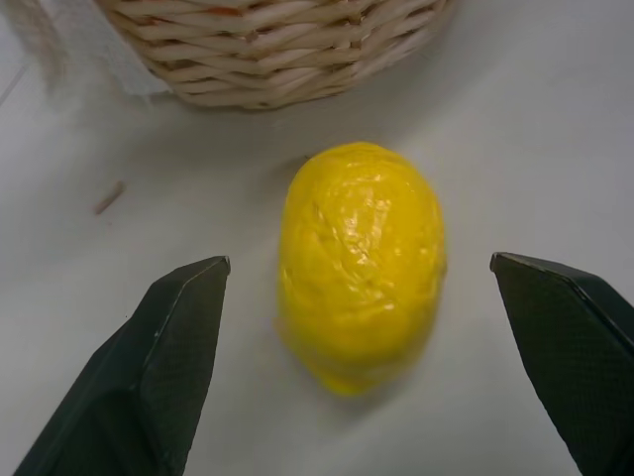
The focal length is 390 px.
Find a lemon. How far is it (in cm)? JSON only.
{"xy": [362, 263], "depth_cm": 9.2}
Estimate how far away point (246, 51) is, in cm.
13.3
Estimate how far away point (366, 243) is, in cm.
9.4
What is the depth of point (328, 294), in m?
0.093
